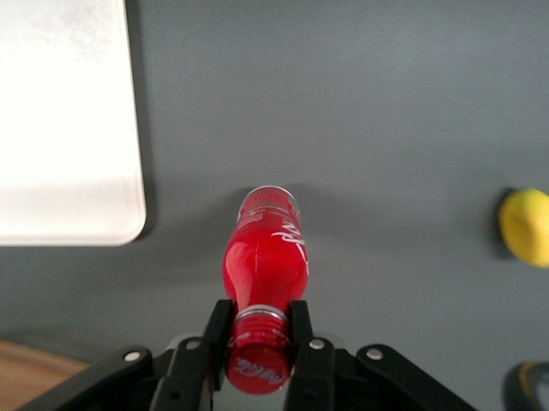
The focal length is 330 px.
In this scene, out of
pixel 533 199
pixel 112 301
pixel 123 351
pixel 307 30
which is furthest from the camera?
pixel 112 301

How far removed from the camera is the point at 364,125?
31.9cm

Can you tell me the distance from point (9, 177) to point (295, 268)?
30.4cm

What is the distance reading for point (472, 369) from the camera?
1.391 ft

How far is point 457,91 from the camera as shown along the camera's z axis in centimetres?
31.5

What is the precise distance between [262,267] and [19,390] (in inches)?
13.38

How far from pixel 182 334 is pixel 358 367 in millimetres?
321

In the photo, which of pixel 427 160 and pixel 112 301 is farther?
pixel 112 301

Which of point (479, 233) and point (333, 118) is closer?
point (333, 118)

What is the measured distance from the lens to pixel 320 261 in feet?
1.182

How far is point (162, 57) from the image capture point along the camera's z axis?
288mm

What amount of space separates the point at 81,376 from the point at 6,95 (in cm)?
30.5

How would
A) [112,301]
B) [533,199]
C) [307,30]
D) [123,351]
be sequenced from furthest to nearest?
[112,301]
[533,199]
[307,30]
[123,351]

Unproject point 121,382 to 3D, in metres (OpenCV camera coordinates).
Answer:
(-0.045, 0.051, 0.095)

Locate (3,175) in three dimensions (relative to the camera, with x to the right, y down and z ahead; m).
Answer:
(-0.260, -0.029, 0.308)

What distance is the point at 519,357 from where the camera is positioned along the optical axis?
42.3cm

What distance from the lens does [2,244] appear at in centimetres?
32.9

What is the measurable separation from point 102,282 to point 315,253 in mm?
230

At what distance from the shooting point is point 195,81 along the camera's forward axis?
296 millimetres

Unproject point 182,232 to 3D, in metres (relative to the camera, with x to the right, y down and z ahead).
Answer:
(-0.099, 0.027, 0.339)

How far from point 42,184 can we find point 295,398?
0.337 m

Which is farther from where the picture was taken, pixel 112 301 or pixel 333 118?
pixel 112 301

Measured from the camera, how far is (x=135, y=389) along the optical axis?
0.097 m
